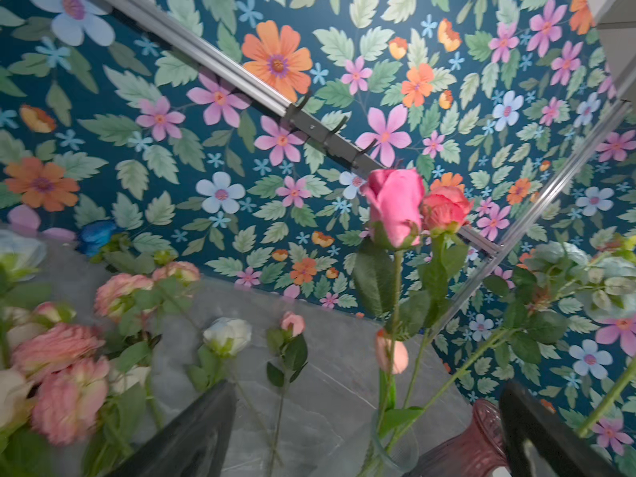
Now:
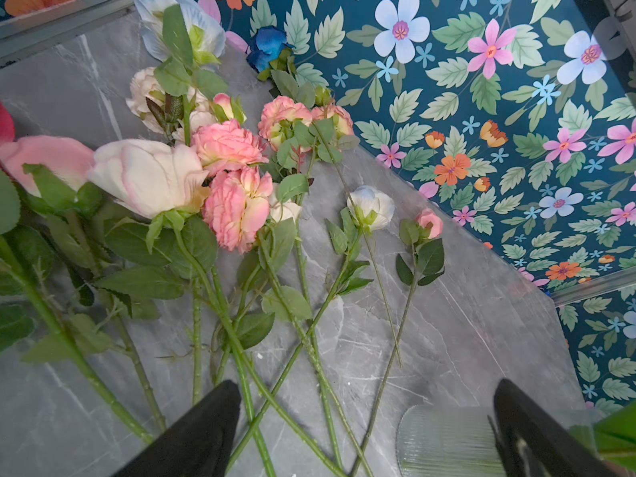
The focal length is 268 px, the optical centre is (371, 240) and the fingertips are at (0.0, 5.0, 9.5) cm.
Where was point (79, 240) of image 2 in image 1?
out of view
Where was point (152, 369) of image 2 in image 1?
out of view
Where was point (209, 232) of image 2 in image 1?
[39, 438]
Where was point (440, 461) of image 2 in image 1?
out of view
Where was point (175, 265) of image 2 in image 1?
out of view
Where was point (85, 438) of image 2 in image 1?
out of view
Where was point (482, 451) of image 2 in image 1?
out of view
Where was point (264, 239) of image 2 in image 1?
[109, 415]
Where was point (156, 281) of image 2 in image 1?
out of view
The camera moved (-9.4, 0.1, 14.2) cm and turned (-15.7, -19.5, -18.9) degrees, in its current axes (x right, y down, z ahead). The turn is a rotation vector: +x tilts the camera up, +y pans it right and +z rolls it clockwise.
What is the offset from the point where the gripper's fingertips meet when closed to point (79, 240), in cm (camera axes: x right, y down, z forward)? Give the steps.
In image 1: out of view, so can't triangulate
Depth by eye ≈ 19.7 cm
Right of the camera ≈ -21.6 cm
Down from the camera ≈ -0.1 cm
From the fingertips = (right, down, depth) - fingertips = (-21.6, -0.1, 19.7) - (0.0, 5.0, 9.5) = (-21.6, -5.1, 10.2) cm
Between the fingers? no
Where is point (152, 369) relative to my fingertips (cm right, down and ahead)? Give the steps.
In image 1: out of view, so can't triangulate
Depth by eye ≈ 21.4 cm
Right of the camera ≈ -17.5 cm
Down from the camera ≈ 9.7 cm
From the fingertips = (right, down, depth) - fingertips = (-17.5, 9.7, 21.4) - (0.0, 5.0, 9.5) = (-17.5, 4.7, 11.9) cm
Between the fingers? no
